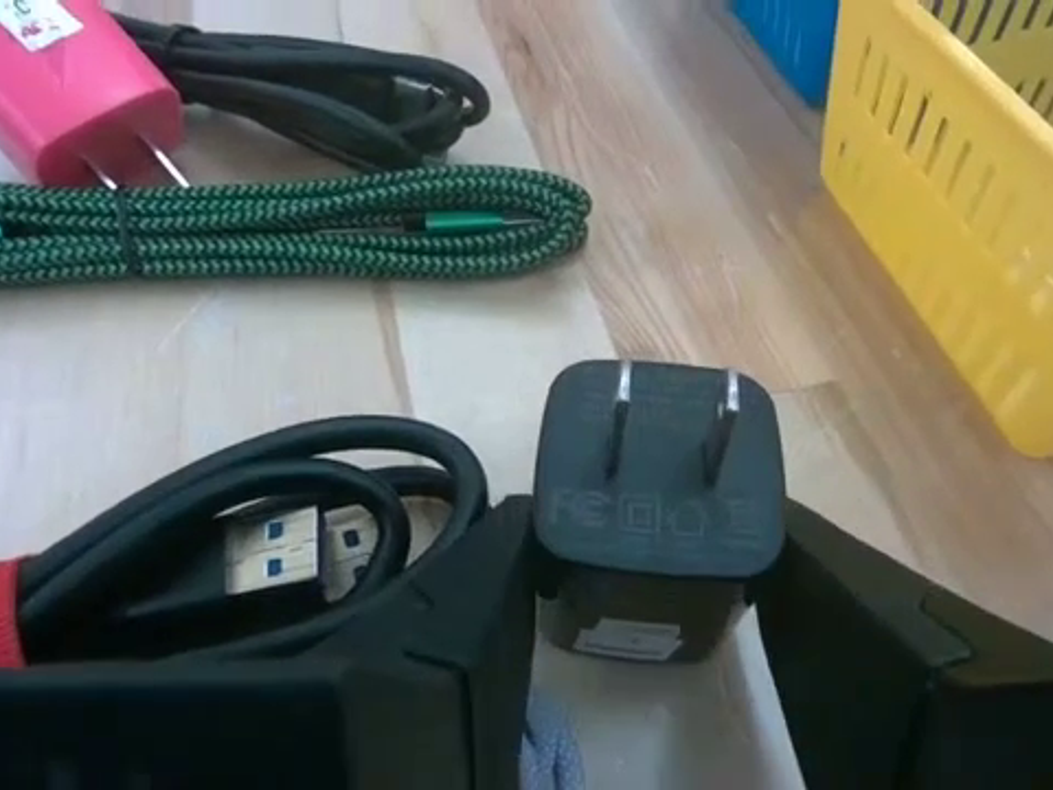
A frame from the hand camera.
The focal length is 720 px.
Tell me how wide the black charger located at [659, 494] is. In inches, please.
I'd estimate 1.2 inches.
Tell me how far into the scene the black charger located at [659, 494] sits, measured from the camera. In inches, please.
I'd say 3.6 inches.
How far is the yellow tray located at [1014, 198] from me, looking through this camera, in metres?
Close to 0.127 metres.
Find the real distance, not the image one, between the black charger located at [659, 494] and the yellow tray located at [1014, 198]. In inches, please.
Looks like 3.6 inches.
